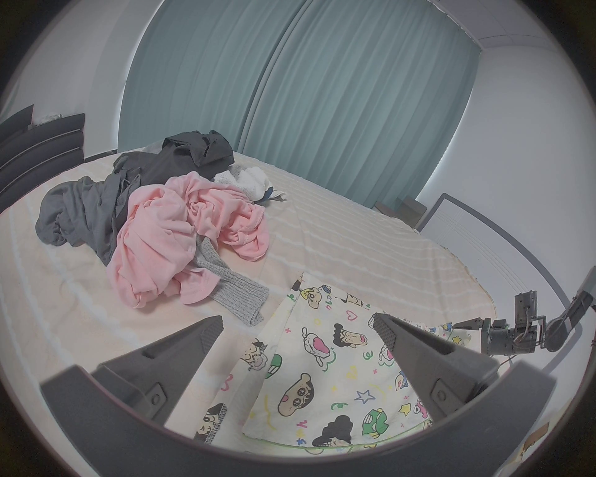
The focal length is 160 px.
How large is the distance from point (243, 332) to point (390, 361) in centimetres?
23.5

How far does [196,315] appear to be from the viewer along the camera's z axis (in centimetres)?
16.9

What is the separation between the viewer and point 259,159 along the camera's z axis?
126.3 centimetres

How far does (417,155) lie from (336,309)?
1.680 metres

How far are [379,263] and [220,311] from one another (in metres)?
0.474

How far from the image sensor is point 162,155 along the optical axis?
216 mm

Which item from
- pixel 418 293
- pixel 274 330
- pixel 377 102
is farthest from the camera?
pixel 377 102

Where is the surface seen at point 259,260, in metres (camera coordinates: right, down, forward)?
(-0.071, 0.041, 0.297)

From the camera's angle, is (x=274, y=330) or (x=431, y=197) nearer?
(x=274, y=330)

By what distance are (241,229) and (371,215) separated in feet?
3.077

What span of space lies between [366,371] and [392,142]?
5.153 feet

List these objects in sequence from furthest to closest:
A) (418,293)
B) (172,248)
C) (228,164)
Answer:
(418,293)
(228,164)
(172,248)

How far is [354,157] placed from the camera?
1229mm

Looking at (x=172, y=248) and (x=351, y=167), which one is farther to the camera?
(x=351, y=167)

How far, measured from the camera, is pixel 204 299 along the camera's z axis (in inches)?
7.58

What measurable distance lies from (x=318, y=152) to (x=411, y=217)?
1.048 m

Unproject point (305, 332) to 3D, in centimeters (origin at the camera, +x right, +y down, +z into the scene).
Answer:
(1.1, 13.3, 20.7)

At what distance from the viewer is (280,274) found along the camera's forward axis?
0.288m

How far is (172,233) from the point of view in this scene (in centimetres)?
15.5

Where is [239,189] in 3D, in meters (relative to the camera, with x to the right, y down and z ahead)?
(-0.112, -0.093, 0.290)

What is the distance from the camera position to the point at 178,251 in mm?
155

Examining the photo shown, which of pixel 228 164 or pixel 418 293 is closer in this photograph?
pixel 228 164

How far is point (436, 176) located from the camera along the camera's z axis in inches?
46.52
